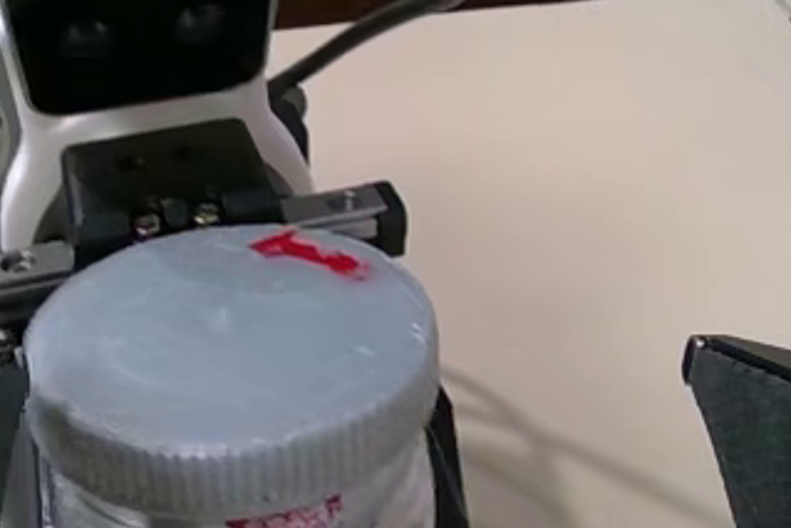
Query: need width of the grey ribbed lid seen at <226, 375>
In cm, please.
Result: 4 cm
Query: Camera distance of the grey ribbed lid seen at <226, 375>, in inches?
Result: 4 in
